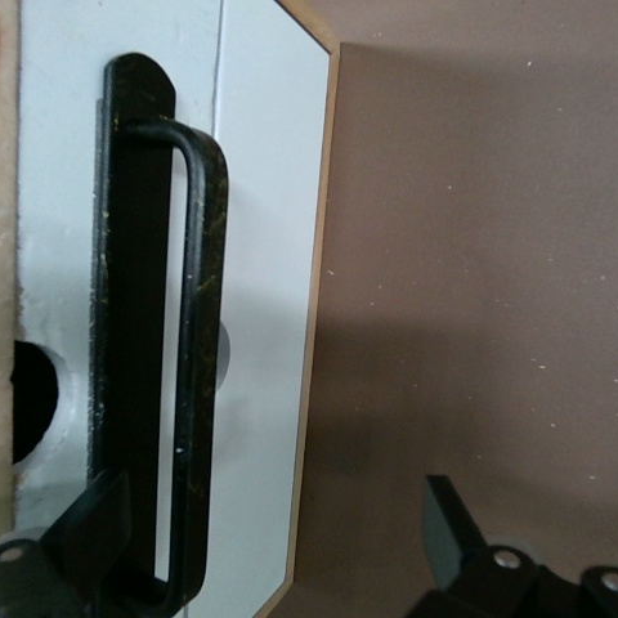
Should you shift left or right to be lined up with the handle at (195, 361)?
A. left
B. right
A.
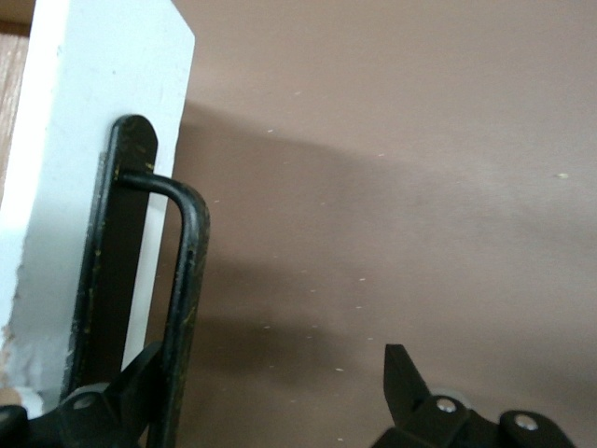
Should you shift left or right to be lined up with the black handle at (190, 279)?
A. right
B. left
B.
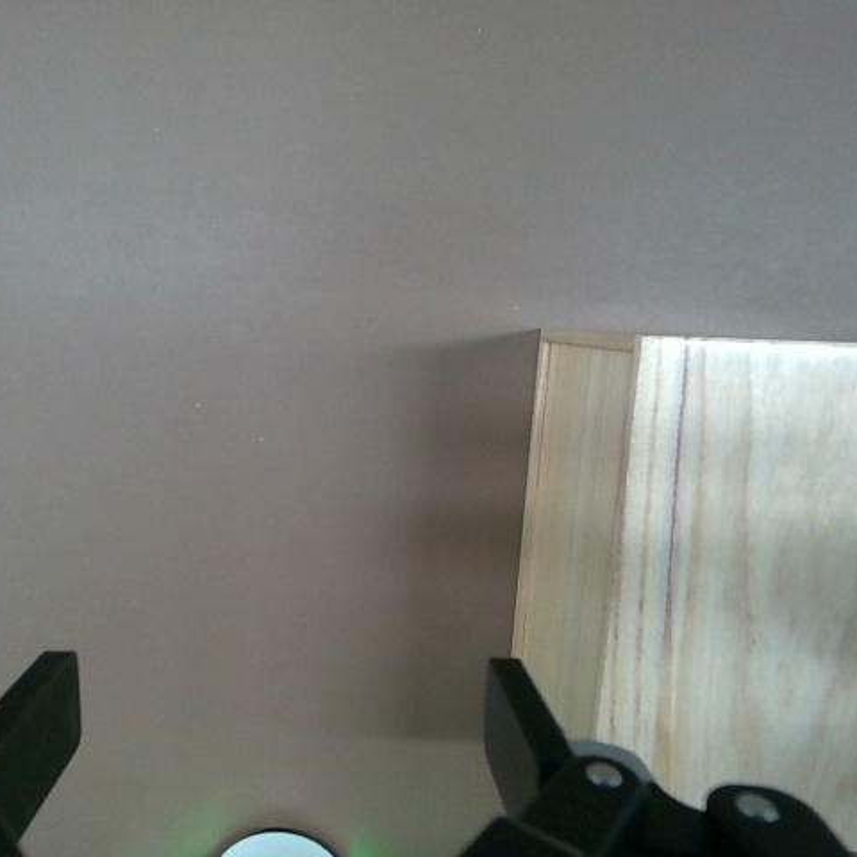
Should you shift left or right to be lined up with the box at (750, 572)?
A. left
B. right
B.
